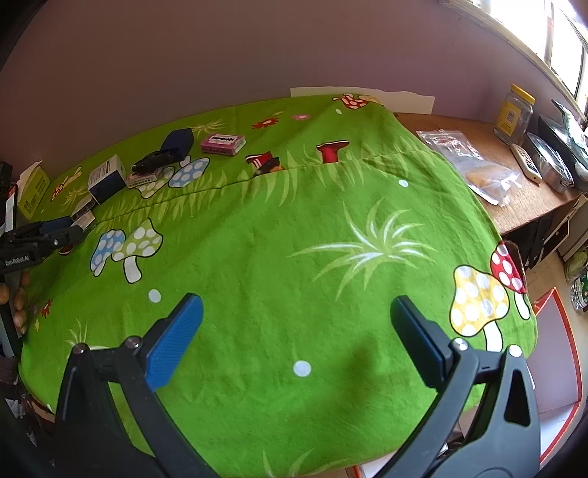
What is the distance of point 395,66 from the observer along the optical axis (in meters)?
0.304

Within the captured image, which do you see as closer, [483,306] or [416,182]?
[483,306]

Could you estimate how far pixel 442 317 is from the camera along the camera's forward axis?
0.117 m

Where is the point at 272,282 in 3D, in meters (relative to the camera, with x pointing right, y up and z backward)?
(-0.016, -0.035, -0.143)

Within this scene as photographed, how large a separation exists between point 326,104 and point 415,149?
16.1 cm

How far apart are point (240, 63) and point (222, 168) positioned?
0.668 feet

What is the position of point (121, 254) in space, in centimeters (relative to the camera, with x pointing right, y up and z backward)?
(-15.6, -2.3, -15.6)

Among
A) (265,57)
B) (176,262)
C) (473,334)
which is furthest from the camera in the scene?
(265,57)

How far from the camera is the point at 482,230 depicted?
0.150 metres

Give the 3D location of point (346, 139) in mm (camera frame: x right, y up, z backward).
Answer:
(56, 103, -241)

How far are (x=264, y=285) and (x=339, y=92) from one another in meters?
0.353

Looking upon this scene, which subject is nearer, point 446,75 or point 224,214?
point 224,214

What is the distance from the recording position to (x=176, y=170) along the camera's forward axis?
0.229 m

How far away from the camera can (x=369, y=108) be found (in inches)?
11.49

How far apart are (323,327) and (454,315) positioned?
0.091 metres

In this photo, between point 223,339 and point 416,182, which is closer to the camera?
point 223,339

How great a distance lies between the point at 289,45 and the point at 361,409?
1.382 ft

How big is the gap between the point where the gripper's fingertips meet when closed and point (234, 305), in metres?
0.043

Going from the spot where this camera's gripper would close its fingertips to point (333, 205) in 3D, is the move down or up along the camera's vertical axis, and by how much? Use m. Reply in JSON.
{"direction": "up", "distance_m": 0.056}

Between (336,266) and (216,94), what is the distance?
0.333 meters

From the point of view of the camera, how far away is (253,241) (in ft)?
0.535

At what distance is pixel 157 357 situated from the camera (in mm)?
61

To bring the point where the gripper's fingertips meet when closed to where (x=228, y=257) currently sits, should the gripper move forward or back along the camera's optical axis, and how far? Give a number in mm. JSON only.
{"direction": "forward", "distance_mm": 26}

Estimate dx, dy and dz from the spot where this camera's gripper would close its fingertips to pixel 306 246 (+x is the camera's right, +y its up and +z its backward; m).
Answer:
(0.005, 0.024, -0.029)

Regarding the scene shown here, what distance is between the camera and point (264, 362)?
0.112 m

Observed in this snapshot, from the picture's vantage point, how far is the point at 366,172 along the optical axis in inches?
7.93

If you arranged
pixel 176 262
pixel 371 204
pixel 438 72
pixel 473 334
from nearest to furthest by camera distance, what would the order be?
1. pixel 473 334
2. pixel 176 262
3. pixel 371 204
4. pixel 438 72
